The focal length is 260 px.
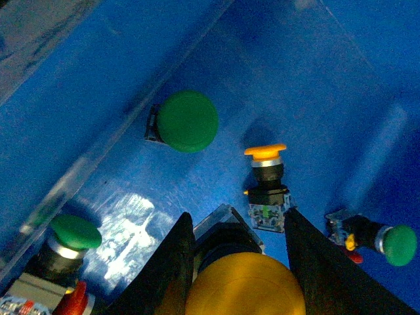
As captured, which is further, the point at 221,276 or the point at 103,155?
the point at 103,155

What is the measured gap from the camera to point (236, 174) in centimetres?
25.0

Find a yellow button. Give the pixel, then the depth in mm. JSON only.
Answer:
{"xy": [244, 285], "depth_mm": 76}

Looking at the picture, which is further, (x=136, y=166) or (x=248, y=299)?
(x=136, y=166)

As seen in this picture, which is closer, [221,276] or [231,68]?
[221,276]

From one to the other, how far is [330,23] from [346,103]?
8.9 cm

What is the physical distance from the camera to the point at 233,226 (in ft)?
0.39

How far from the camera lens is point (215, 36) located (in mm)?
232

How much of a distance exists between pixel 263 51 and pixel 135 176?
16.9cm

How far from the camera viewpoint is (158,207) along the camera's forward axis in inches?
8.52

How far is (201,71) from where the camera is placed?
22.9cm

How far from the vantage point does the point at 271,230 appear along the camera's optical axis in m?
0.23

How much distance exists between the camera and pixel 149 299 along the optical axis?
6.0cm

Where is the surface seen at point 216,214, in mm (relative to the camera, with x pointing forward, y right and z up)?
(130, 4, -27)

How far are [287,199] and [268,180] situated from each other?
2.5cm

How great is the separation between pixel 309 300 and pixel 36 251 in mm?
174

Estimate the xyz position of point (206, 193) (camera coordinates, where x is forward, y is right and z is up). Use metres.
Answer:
(0.236, -0.002, -0.029)

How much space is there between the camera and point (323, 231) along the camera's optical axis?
300 mm
